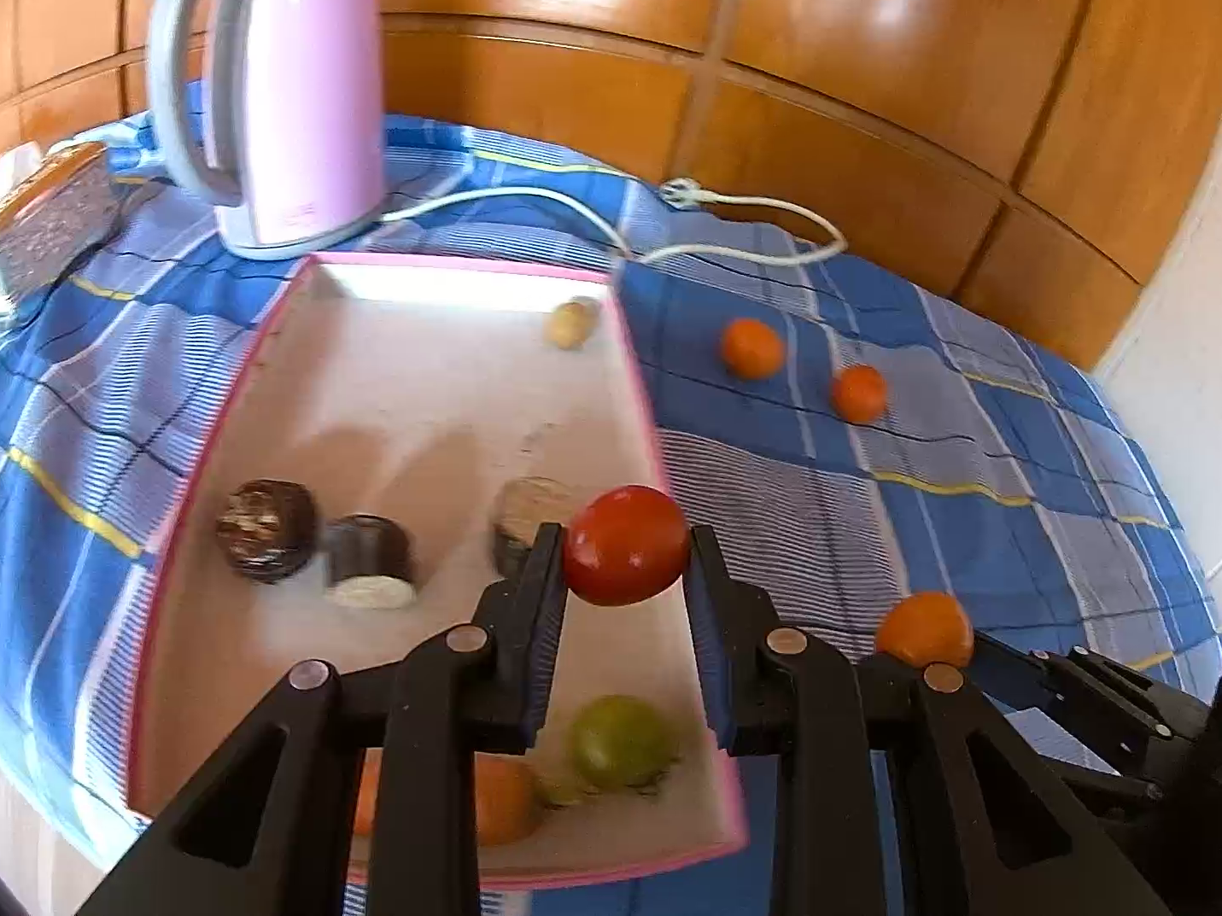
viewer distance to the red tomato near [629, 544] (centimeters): 10.5
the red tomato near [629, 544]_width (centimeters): 2.6
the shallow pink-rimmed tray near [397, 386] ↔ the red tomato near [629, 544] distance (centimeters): 18.7
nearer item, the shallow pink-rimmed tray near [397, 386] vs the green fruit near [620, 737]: green fruit
